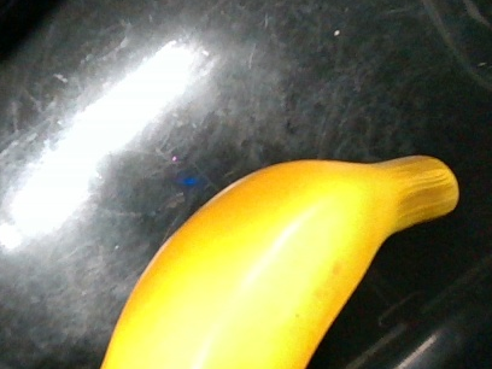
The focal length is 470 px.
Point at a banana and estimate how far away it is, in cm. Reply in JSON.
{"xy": [230, 310], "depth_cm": 8.7}
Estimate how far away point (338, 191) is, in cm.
10.0
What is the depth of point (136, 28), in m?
0.135
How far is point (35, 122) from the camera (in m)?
0.139
